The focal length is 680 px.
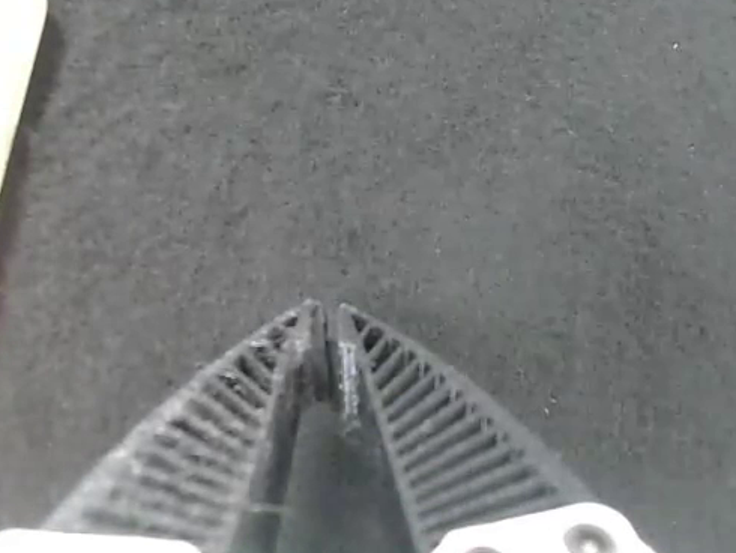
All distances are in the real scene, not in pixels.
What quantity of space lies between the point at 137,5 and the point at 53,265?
0.208 ft

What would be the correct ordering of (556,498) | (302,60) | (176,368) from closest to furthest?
(556,498) < (176,368) < (302,60)

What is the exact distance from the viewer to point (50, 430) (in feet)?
0.44

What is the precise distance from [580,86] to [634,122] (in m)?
0.02

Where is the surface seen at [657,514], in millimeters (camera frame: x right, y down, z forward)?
(63, 52, 151)

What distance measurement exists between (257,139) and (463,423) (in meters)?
0.09

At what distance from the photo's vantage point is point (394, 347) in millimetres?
119

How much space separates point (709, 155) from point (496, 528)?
5.40 inches

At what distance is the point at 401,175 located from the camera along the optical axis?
0.16 m

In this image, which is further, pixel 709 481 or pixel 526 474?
pixel 709 481

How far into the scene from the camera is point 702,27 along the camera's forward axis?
0.613ft

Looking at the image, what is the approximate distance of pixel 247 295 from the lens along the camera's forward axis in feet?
0.48

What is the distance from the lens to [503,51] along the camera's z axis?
0.17 metres

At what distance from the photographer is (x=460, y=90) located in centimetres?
16.7

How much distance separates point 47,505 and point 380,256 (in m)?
0.08

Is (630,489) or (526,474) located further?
(630,489)

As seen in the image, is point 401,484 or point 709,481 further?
point 709,481

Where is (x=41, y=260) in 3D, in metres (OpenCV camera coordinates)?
(-0.066, -0.003, 0.139)

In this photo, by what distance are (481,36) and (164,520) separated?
0.451 ft

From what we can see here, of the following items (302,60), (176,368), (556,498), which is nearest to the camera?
(556,498)

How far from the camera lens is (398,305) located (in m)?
0.15

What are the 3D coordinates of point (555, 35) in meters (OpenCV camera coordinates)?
(0.050, -0.064, 0.177)

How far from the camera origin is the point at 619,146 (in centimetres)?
17.2
